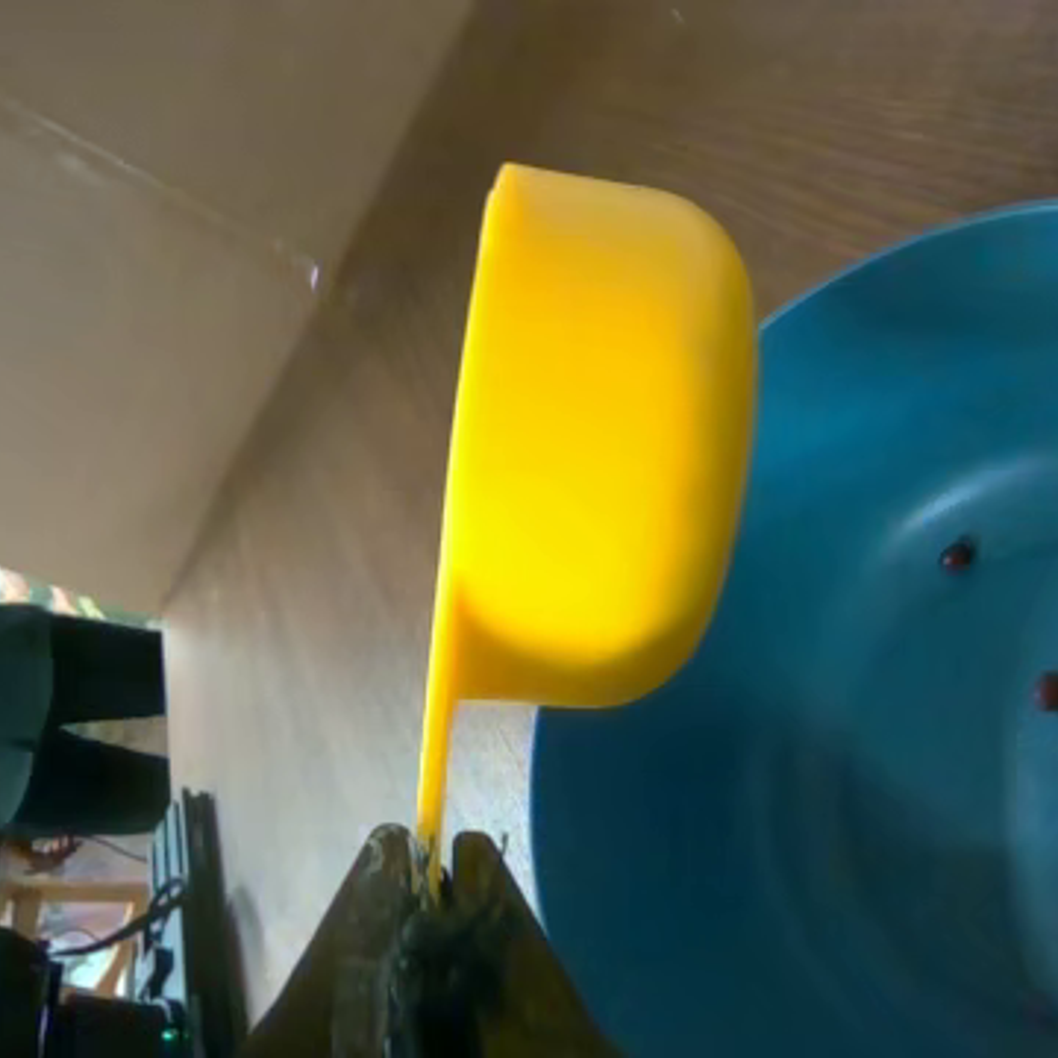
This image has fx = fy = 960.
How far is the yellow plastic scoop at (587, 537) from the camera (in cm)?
9.8
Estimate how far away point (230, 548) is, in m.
0.87
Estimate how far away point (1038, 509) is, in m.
0.20
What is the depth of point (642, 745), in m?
0.23
